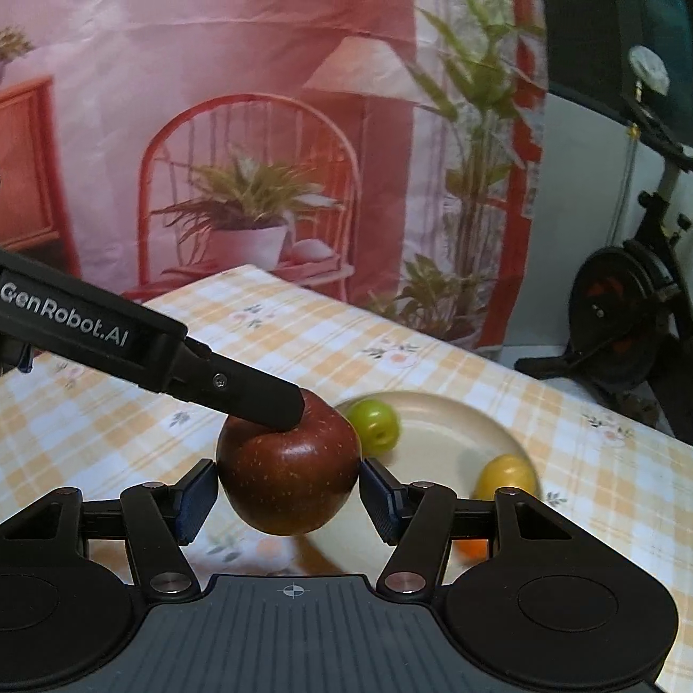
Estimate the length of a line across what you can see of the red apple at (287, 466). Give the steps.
True size ≈ 5.0 cm
Opposite edges: (225, 491), (358, 440)
Apparent size = √((358 - 225)² + (491 - 440)²) = 142 px
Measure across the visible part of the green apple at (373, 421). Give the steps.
True size ≈ 4.5 cm
Opposite edges: (364, 399), (386, 452)
Apparent size = √((386 - 364)² + (452 - 399)²) = 57 px
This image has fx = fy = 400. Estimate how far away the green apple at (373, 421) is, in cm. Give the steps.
Distance = focal length × true size / apparent size = 400 × 4.5 / 57 = 31.6 cm
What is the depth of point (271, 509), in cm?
12.7
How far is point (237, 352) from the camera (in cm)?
45.4
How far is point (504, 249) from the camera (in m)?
0.839
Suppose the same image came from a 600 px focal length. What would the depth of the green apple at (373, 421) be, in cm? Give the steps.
Distance = focal length × true size / apparent size = 600 × 4.5 / 57 = 47.4 cm
